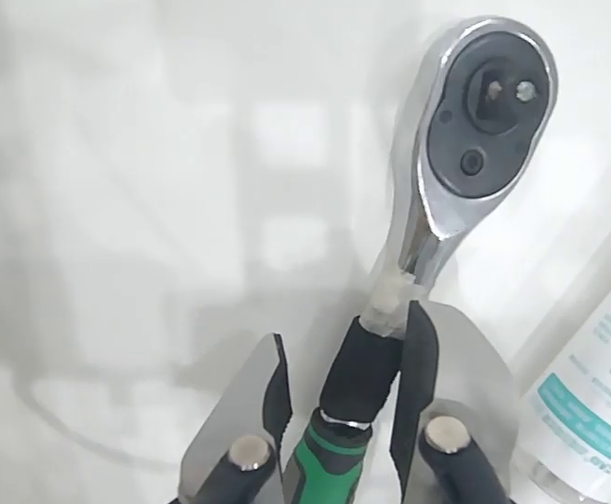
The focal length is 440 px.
Which of the ratchet wrench at (468, 136) and the white table at (153, 109) is at the greater distance from the camera?

The white table.

Quick one: depth of point (293, 89) in cm?

Around 13.1 cm.

What's the depth of point (442, 417) in this frame in cm?

Around 8.1 cm.

Based on this photo, what's the distance between point (38, 60) and the ratchet wrench at (468, 136) in cm?

Around 12.4 cm.

Which lies at the greater depth: point (312, 50) or point (229, 258)?

Point (229, 258).

